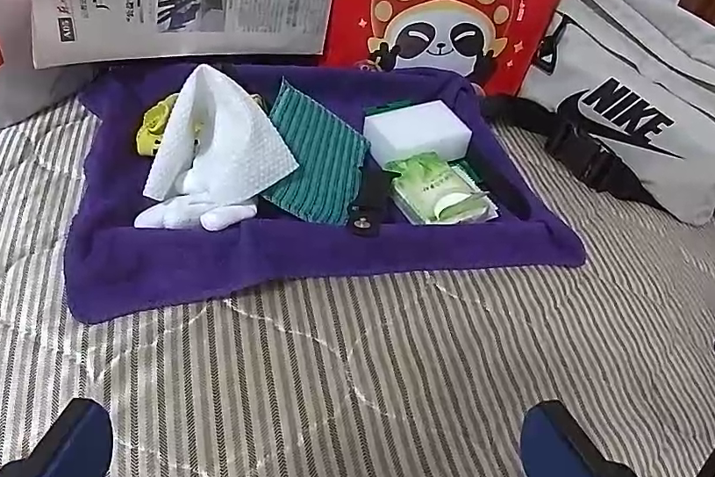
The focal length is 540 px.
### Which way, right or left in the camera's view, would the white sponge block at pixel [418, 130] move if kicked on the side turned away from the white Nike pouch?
Right.

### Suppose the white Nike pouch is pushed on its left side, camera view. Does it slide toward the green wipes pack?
No.

